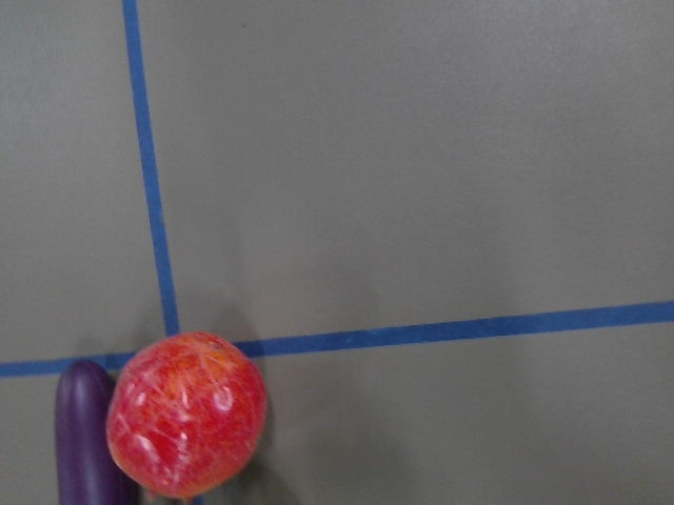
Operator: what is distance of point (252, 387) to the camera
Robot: 0.23 m
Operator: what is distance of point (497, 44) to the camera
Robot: 0.24 m
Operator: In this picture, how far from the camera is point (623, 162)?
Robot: 0.23 m
